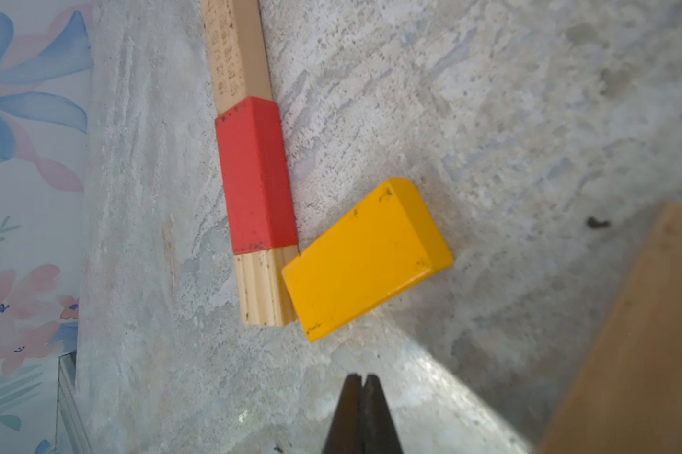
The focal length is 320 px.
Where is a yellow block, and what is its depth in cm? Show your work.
Position in the image: (364, 260)
Edges: (337, 221), (383, 302)
Size in the image = sqrt((383 - 337)^2 + (302 - 221)^2) = 93 px
True size: about 2.8 cm
Distance = focal length * true size / size in the image = 320 * 2.8 / 93 = 9.6 cm
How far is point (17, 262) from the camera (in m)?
0.368
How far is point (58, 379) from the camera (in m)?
0.454
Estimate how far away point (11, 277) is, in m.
0.370
